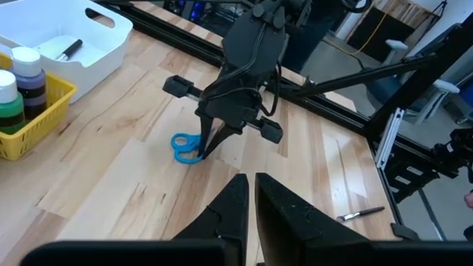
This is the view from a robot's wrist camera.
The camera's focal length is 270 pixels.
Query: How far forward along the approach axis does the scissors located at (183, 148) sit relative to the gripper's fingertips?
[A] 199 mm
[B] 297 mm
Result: [B] 297 mm
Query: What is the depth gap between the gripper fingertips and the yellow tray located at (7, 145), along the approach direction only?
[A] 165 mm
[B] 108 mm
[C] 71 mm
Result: [A] 165 mm
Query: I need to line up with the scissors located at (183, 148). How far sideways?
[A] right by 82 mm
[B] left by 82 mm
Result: [B] left by 82 mm
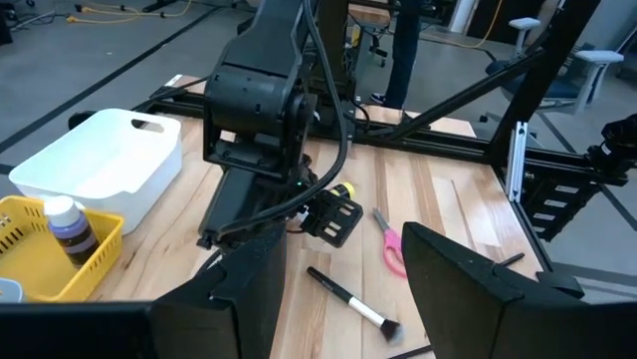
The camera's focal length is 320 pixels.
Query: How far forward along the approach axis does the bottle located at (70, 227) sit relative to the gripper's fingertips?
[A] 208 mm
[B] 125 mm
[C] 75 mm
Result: [A] 208 mm
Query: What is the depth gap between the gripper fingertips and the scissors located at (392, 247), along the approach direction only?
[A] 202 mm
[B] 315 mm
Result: [B] 315 mm
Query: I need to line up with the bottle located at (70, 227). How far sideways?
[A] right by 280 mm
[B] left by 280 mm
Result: [B] left by 280 mm
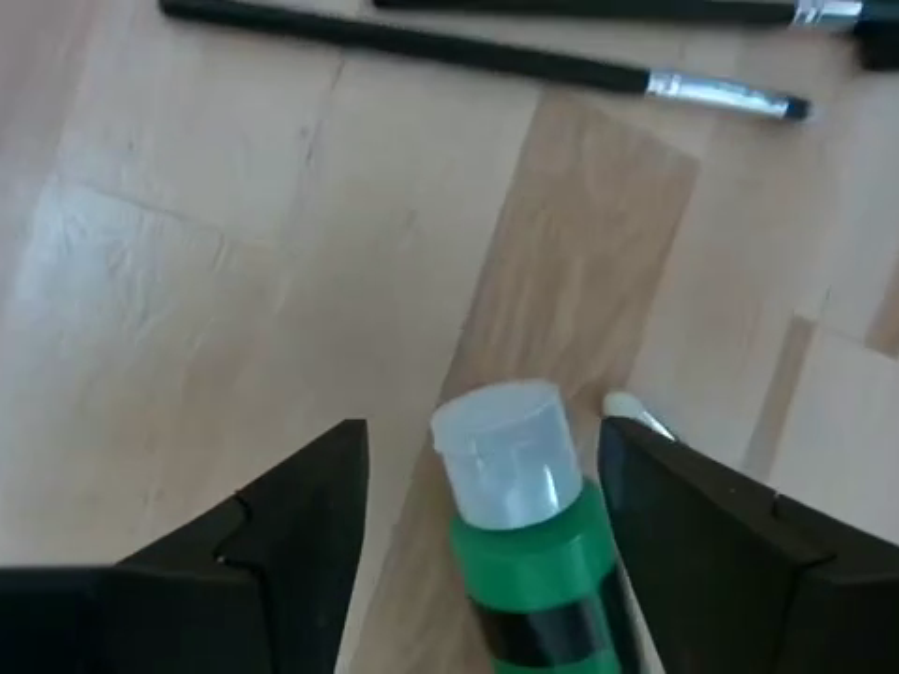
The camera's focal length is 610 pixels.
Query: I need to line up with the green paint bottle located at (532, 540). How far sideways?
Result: Right by 7 mm.
